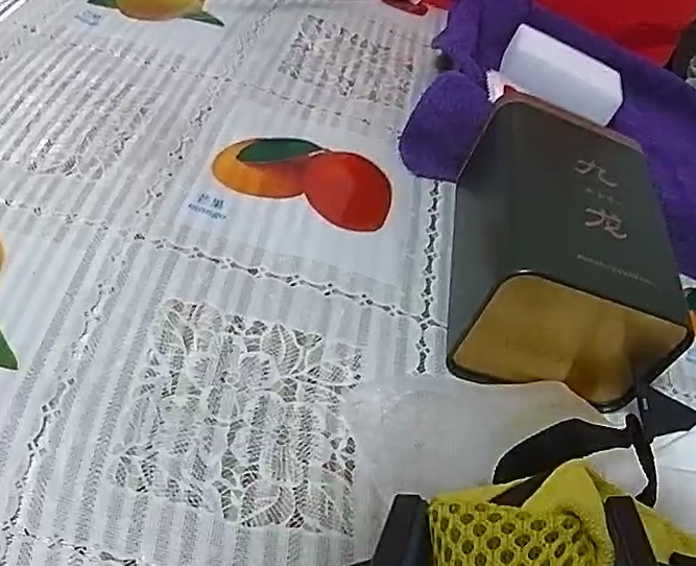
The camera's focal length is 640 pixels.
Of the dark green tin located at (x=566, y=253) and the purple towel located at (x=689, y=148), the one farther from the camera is the purple towel.
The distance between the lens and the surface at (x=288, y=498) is 190 mm.
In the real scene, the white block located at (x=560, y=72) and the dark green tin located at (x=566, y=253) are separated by 226 mm, point to point.
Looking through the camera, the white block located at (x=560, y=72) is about 384 mm away.
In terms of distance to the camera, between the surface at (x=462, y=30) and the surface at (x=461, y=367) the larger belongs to the surface at (x=462, y=30).
